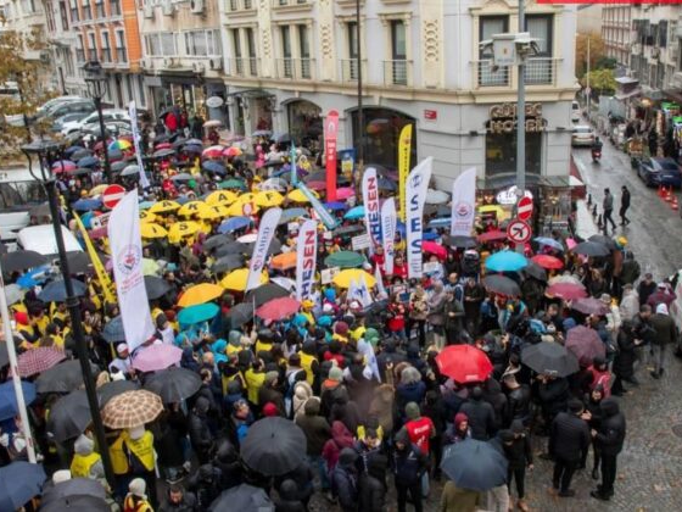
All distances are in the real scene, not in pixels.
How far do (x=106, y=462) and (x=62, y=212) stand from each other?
1705 cm

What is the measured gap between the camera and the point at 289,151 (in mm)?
32511

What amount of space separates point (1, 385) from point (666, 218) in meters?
24.6

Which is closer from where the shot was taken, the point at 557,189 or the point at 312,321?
the point at 312,321

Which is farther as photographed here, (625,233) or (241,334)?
(625,233)

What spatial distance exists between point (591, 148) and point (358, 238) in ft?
105

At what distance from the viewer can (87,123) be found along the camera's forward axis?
42.5m

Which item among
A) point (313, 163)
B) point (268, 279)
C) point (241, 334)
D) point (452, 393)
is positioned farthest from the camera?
point (313, 163)

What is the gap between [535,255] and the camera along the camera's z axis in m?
17.8

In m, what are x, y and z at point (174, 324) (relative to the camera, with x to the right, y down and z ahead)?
(-3.14, 1.30, 13.87)

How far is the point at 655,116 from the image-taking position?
4820 cm

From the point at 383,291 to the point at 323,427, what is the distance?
18.5 ft

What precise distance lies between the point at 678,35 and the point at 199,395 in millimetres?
36753

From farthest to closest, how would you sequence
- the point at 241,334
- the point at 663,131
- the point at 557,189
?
the point at 663,131, the point at 557,189, the point at 241,334

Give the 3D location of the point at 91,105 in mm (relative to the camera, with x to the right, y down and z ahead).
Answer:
(-16234, -9811, 47984)

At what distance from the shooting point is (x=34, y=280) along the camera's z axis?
16.4 m

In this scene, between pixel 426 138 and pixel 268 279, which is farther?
pixel 426 138

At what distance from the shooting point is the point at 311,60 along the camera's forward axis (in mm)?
33236

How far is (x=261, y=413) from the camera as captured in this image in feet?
35.0

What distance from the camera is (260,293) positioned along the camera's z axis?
14.0m

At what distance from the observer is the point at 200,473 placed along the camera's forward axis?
904cm

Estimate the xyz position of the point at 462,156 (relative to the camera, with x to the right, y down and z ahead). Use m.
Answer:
(4.42, -3.62, 26.48)

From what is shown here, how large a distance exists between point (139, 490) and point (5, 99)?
1449 centimetres
